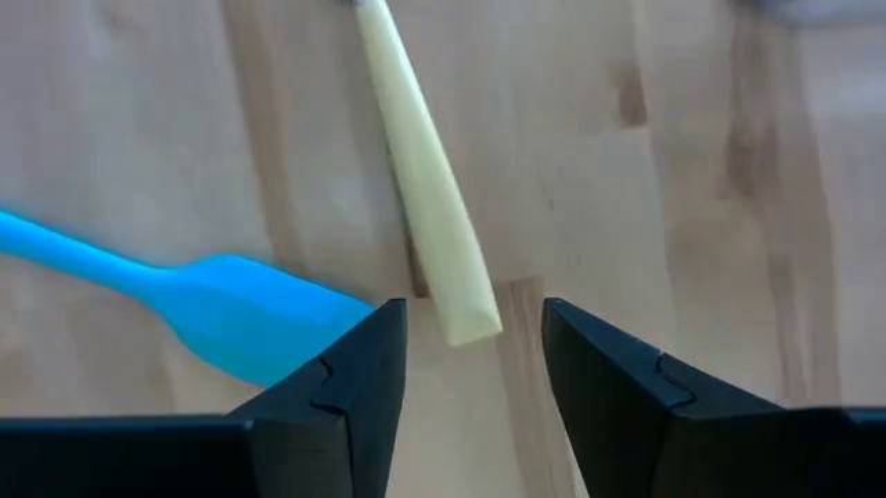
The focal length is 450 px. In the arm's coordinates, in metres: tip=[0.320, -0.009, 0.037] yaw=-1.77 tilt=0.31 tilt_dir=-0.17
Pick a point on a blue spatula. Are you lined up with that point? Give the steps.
Blue spatula: at (256, 318)
Spot straight below the gripper: (476, 300)
Error right in the picture ~ -0.070 m
Error up in the picture ~ -0.007 m
Picture right, in the arm's axes = (cos(yaw), sin(yaw)) = (cos(-1.77), sin(-1.77)) = (-0.198, -0.980)
Picture up, in the arm's axes = (-sin(yaw), cos(yaw)) = (0.980, -0.198)
Move = error right * picture right + error up * picture up = -0.070 * (-0.198, -0.980) + (-0.007) * (0.980, -0.198) = (0.007, 0.070) m
Target = tip + move = (0.320, -0.009) + (0.007, 0.070) = (0.327, 0.061) m
Length of the move = sqrt(0.007**2 + 0.070**2) = 0.070 m
Lined up (within 0.02 m)? 0.070 >= 0.02, so no
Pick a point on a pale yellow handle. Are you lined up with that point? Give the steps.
Pale yellow handle: at (445, 237)
Spot straight below the gripper: (476, 300)
Error right in the picture ~ -0.009 m
Error up in the picture ~ 0.020 m
Picture right, in the arm's axes = (cos(yaw), sin(yaw)) = (cos(-1.77), sin(-1.77)) = (-0.198, -0.980)
Picture up, in the arm's axes = (-sin(yaw), cos(yaw)) = (0.980, -0.198)
Move = error right * picture right + error up * picture up = -0.009 * (-0.198, -0.980) + 0.020 * (0.980, -0.198) = (0.021, 0.005) m
Target = tip + move = (0.320, -0.009) + (0.021, 0.005) = (0.341, -0.004) m
Length of the move = sqrt(0.021**2 + 0.005**2) = 0.022 m
Lined up (within 0.02 m)? 0.022 >= 0.02, so no
